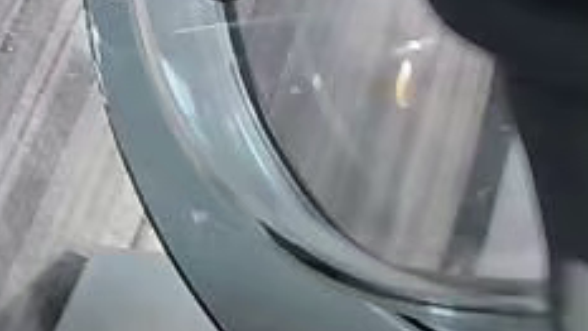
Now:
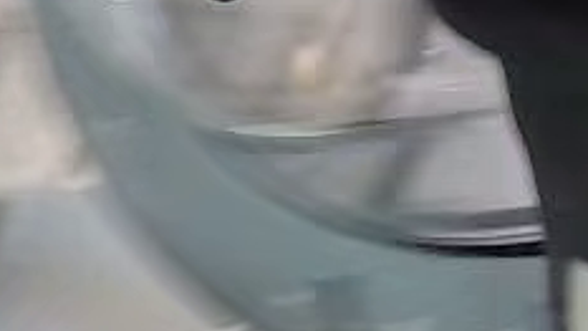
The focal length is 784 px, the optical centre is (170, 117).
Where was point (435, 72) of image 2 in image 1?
hidden
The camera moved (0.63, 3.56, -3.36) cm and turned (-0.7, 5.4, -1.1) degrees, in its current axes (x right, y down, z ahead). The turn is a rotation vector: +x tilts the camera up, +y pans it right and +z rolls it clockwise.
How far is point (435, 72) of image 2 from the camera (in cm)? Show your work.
Match in image 1: hidden, so can't triangulate
Depth by eye ≈ 32.0 cm
